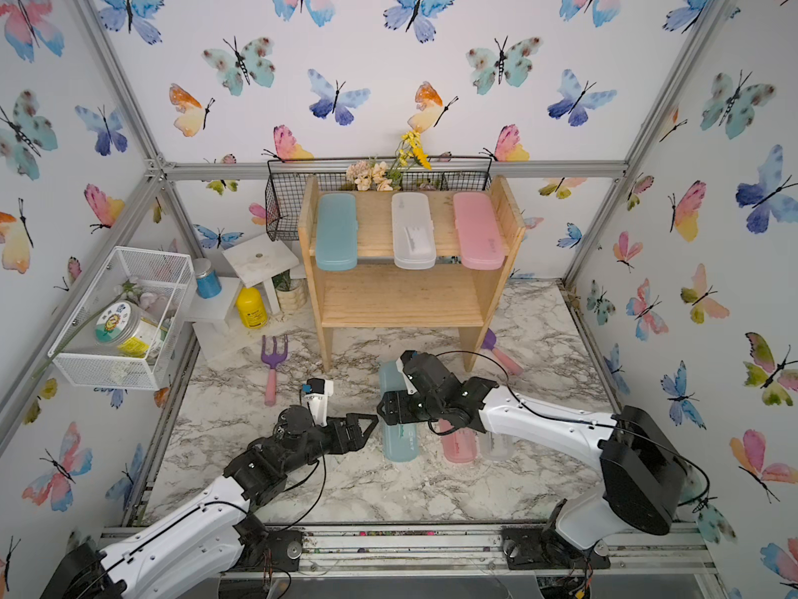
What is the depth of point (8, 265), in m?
0.602
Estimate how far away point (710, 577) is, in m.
0.724
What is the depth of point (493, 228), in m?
0.713
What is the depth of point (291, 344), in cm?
108.4
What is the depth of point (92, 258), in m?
0.736
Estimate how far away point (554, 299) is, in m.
1.195
